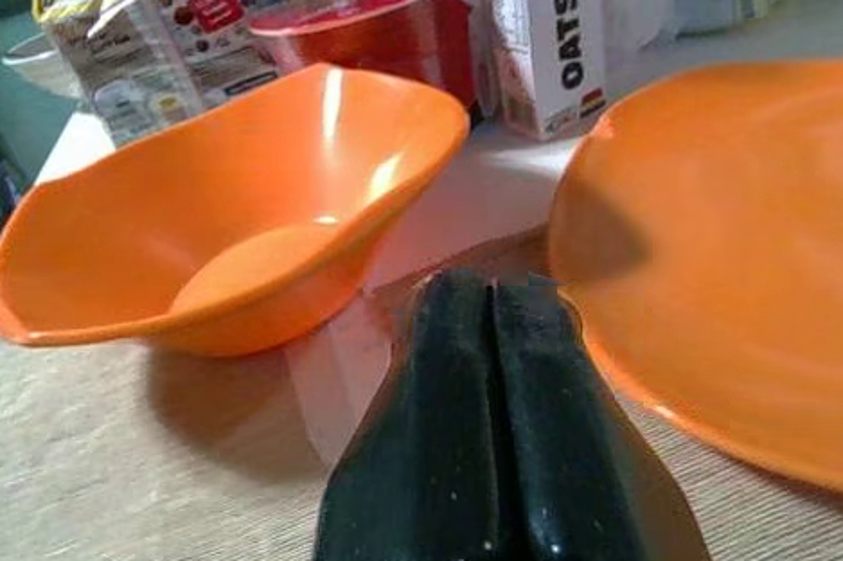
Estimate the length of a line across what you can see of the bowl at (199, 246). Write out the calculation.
Real size ≈ 16.3 cm
Opposite edges: (2, 334), (466, 129)
Size in the image = √((466 − 2)² + (334 − 129)²) = 507 px
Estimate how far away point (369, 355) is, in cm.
26.2
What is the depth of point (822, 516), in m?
0.165
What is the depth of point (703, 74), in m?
0.330
